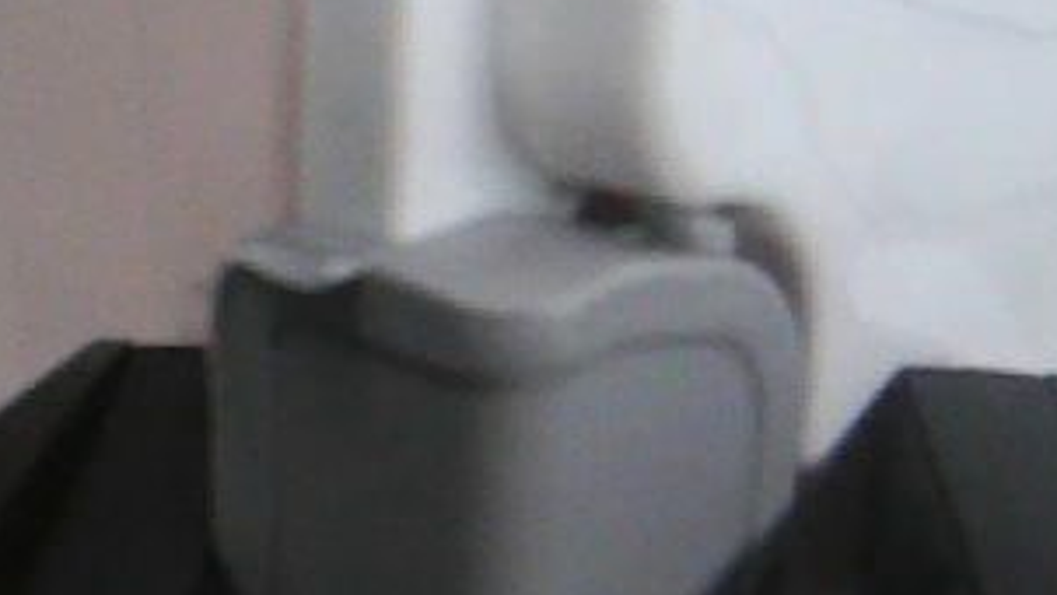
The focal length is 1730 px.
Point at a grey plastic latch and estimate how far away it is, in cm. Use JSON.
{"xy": [505, 442], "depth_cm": 8.7}
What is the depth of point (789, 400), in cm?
10.4
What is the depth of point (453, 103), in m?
0.095
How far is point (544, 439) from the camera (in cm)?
8.8
